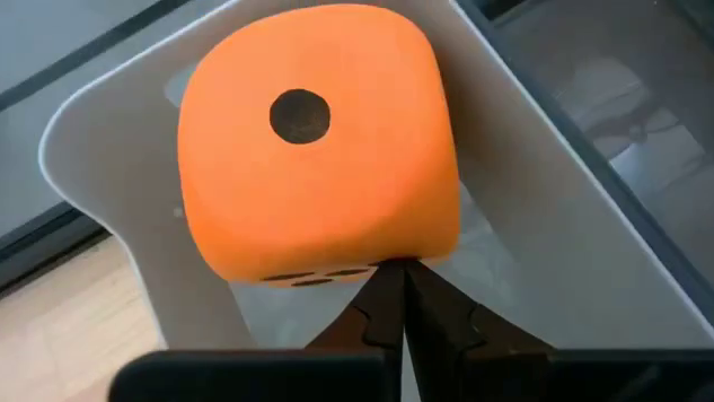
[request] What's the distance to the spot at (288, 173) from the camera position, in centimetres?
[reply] 9.8
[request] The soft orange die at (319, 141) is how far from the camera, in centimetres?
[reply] 9.8
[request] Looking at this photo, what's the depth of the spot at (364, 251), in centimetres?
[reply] 9.6
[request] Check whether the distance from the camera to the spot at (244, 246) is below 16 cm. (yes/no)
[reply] yes
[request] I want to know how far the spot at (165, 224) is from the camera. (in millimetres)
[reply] 142
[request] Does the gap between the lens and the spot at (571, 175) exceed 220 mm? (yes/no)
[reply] no
